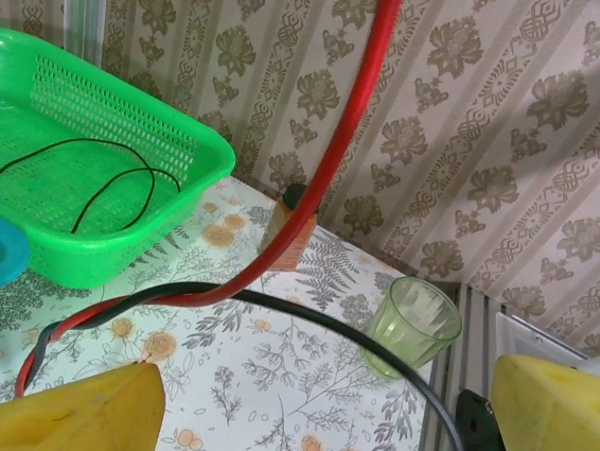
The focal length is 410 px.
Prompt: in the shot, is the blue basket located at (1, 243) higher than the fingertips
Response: yes

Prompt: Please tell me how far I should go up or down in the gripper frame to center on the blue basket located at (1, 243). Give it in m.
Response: 0.058 m down

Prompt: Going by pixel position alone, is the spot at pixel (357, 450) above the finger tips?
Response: no

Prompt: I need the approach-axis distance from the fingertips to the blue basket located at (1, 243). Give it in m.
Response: 0.175 m

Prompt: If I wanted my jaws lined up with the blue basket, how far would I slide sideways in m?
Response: 0.218 m left

